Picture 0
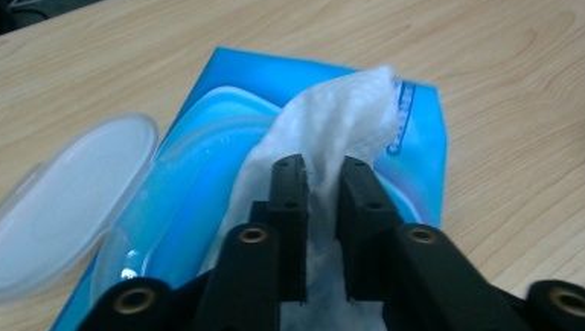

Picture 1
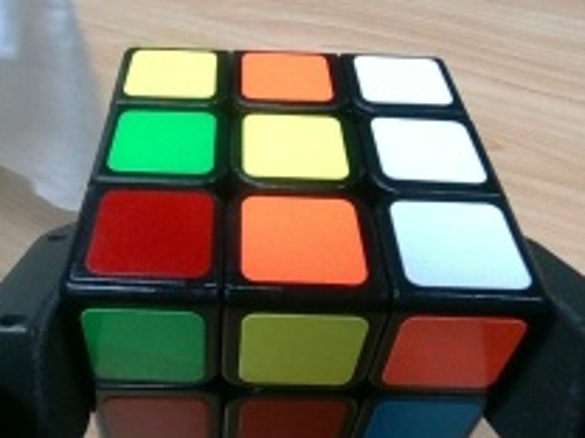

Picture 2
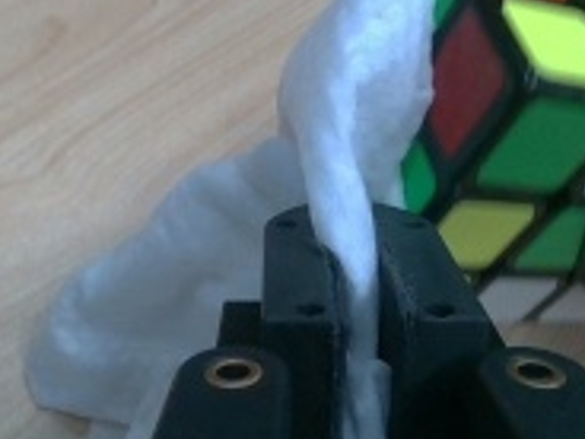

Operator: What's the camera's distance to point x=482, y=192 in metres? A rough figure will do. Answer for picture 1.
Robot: 0.07 meters.
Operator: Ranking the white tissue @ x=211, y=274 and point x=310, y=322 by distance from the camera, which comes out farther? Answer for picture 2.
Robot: The white tissue @ x=211, y=274.
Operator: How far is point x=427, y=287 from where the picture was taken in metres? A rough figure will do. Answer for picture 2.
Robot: 0.08 meters.
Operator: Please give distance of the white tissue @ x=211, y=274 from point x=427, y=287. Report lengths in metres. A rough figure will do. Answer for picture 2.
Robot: 0.06 meters.
